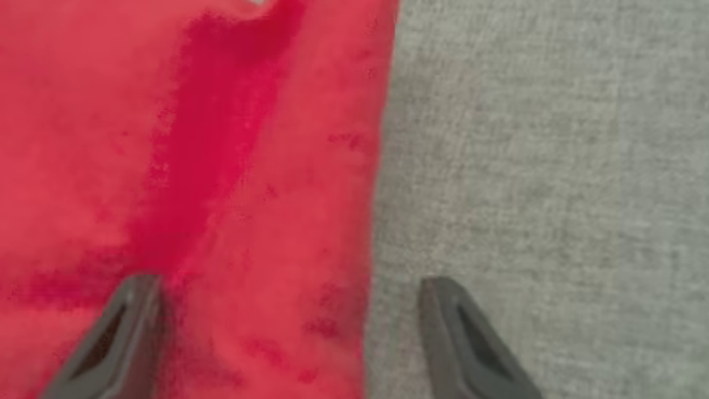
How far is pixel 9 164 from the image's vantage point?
0.363 feet

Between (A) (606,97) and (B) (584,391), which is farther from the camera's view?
(A) (606,97)

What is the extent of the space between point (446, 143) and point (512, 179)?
14 mm

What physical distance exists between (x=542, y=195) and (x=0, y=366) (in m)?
0.091

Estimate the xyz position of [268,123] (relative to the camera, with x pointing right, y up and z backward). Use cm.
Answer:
(-1.5, 1.3, -11.1)

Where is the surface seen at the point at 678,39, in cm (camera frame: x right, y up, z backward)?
(6.1, 3.0, -13.2)

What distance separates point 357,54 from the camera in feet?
0.351

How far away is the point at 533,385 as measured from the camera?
0.083 metres

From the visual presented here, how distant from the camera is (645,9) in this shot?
0.458 ft

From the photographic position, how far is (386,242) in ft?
0.361

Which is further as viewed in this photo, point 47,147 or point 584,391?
point 47,147

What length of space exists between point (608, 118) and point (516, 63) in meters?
0.022

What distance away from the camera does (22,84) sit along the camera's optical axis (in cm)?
11.6

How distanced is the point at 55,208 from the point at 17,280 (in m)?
0.014

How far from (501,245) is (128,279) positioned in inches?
2.33

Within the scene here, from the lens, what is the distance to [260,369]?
87 millimetres

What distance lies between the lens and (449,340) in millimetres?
89

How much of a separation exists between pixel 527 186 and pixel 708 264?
2.9cm

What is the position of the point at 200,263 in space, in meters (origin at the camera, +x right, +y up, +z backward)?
(-0.025, -0.011, -0.104)

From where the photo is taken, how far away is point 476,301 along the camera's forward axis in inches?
3.98
